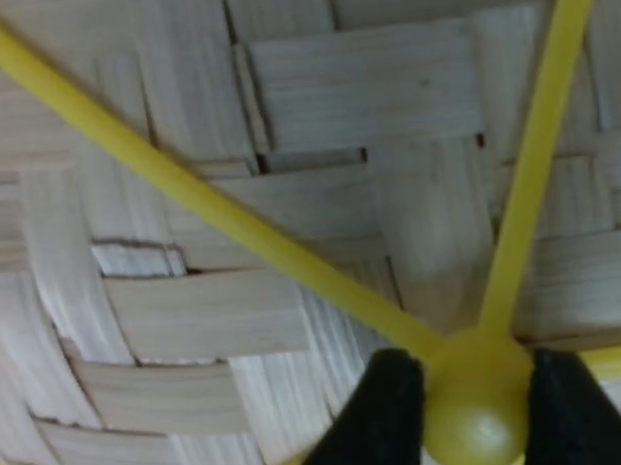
(1) what depth is point (189,357) at
Solution: It's roughly 14.4 centimeters from the lens.
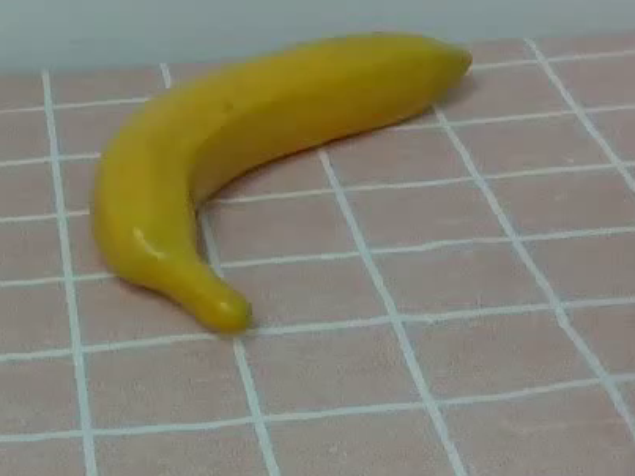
(2) what depth is point (451,186) at
Solution: It's roughly 47.7 centimeters from the lens.
